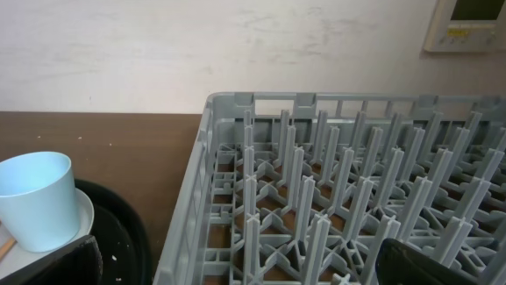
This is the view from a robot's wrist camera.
Query: Lateral shift needed to align the end effector with the blue cup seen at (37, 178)?
Result: left by 21.3 cm
Query: How far is it, along the gripper's heading, from the fingertips to the blue cup?
Result: 18.9 cm
